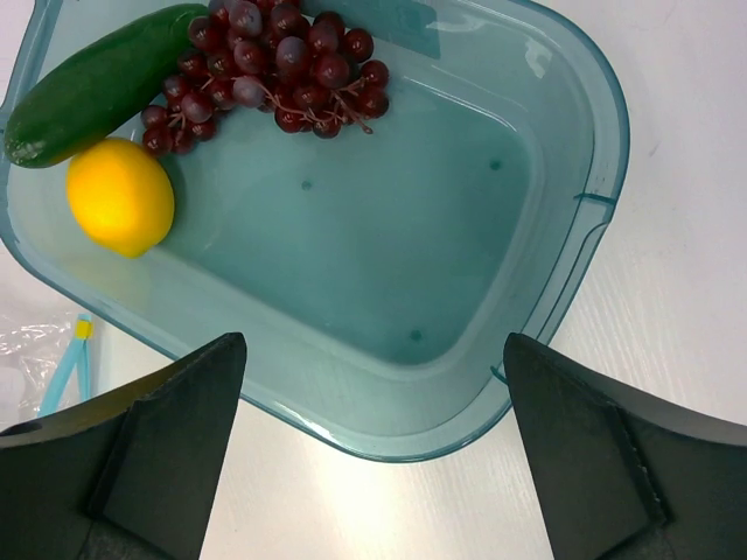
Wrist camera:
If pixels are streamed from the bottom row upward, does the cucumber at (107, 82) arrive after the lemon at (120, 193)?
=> yes
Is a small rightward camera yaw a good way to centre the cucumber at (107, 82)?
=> no
